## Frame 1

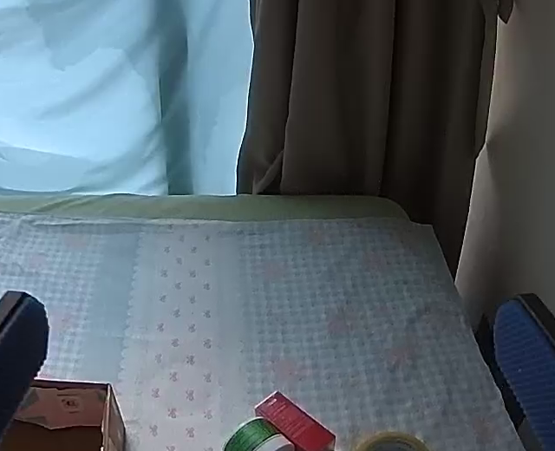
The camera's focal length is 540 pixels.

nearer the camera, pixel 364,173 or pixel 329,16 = pixel 329,16
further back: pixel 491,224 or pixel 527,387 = pixel 491,224
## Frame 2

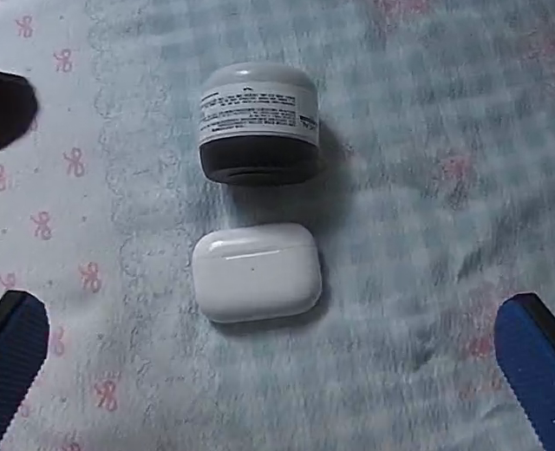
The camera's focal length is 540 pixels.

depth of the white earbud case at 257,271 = 241 mm
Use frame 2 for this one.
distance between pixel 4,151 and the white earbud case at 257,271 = 157 mm
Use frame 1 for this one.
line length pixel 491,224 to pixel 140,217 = 695 mm
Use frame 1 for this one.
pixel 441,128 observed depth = 1018 mm
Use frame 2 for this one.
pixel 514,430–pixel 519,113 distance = 165 mm
